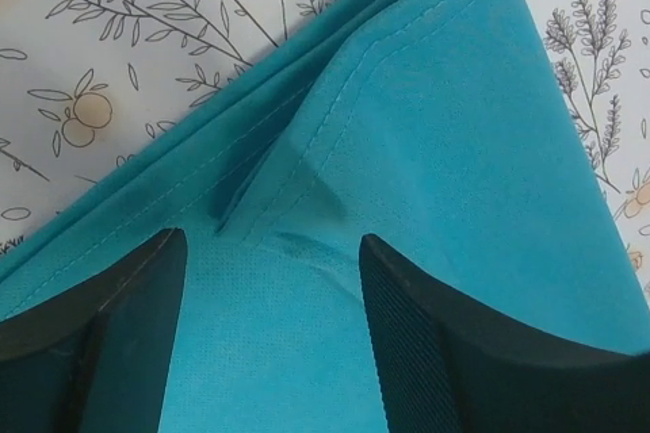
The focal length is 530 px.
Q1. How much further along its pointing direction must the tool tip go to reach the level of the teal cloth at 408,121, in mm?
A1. 42mm along the approach axis.

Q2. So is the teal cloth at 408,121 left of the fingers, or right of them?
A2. Right, as far as I can tell.

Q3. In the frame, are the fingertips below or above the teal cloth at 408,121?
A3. In the frame, the fingertips are below the teal cloth at 408,121.

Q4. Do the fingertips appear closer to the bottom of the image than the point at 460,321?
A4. No.

